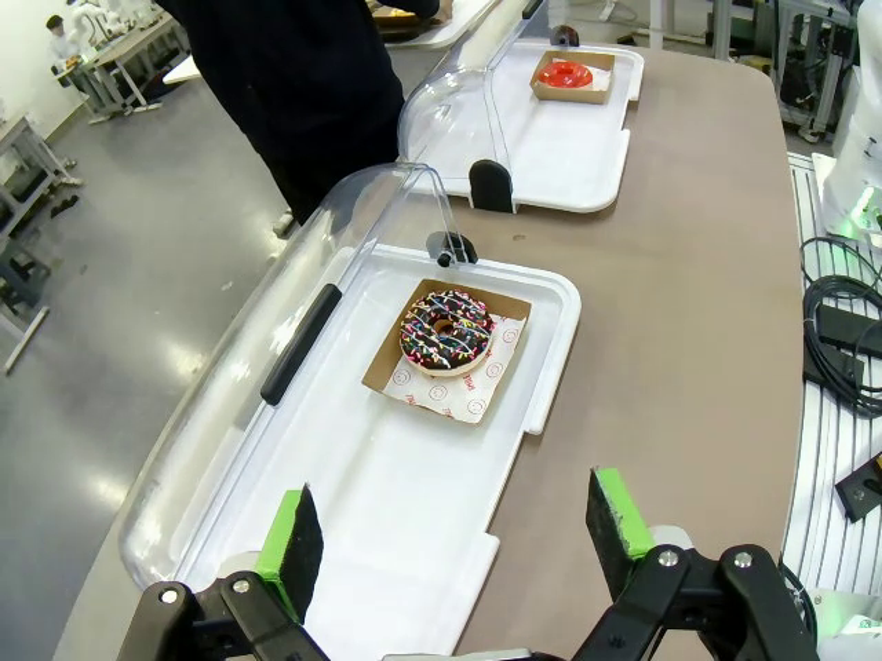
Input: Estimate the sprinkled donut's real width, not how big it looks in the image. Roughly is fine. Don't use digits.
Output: four inches
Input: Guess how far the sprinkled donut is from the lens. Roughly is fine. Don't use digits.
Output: twenty inches
